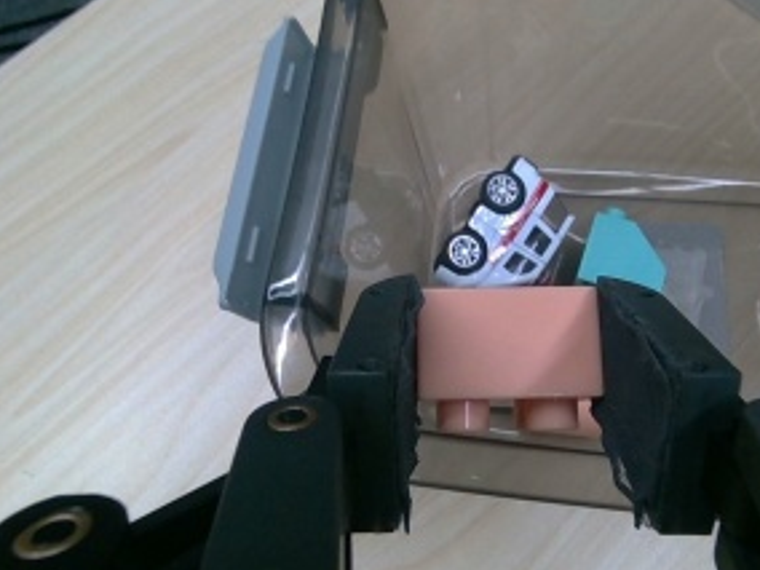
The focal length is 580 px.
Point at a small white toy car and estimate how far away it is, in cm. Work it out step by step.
Position in the image: (499, 252)
Opposite edges: (472, 214), (547, 261)
Apparent size = sqrt((547 - 472)^2 + (261 - 214)^2) = 89 px
Real size: about 3.5 cm
Depth = focal length * real size / apparent size = 580 * 3.5 / 89 = 22.8 cm
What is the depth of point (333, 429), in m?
0.070
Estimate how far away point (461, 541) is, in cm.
22.8
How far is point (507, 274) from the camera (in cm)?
22.1
